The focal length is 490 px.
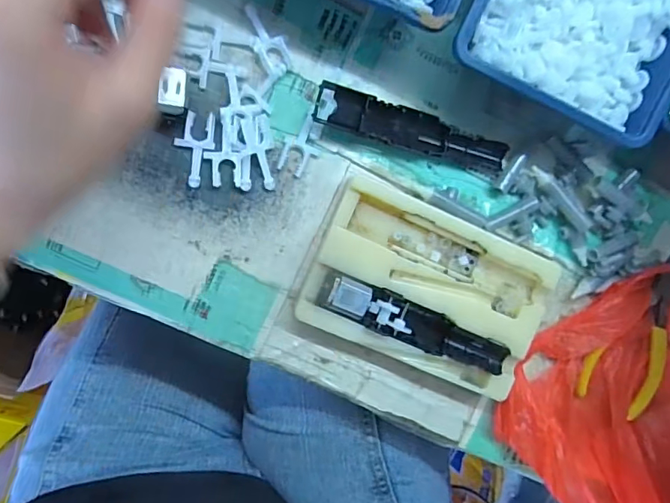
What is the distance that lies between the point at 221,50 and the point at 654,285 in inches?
11.90

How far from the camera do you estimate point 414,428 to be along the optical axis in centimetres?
31.0

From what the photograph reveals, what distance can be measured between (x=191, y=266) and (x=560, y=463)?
25.7 centimetres

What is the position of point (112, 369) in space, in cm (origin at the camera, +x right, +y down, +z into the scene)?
(-18.1, 9.6, 39.4)

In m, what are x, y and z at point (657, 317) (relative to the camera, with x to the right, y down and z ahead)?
(0.207, 0.043, 0.312)

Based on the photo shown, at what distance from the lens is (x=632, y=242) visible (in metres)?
0.309

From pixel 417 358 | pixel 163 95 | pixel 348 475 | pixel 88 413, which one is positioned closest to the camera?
pixel 163 95

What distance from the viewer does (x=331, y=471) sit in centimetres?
34.2

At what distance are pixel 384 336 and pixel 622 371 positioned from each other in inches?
6.57

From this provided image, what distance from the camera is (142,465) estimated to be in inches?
14.56

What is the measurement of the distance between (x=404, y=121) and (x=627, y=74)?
0.126 meters

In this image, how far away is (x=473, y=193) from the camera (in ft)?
0.988

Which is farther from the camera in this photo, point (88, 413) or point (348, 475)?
point (88, 413)

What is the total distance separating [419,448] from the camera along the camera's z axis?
13.88 inches

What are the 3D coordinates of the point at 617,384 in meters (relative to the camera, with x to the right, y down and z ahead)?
(0.185, 0.087, 0.317)

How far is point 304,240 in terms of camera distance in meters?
0.289

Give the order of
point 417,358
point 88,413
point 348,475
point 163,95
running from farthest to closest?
point 88,413, point 348,475, point 417,358, point 163,95

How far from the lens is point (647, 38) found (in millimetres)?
267

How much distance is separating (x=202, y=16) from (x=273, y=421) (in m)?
0.275

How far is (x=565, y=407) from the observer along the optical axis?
1.034ft

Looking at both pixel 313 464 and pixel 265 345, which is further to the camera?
pixel 313 464

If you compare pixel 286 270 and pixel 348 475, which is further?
pixel 348 475

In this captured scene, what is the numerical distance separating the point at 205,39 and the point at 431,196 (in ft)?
0.510
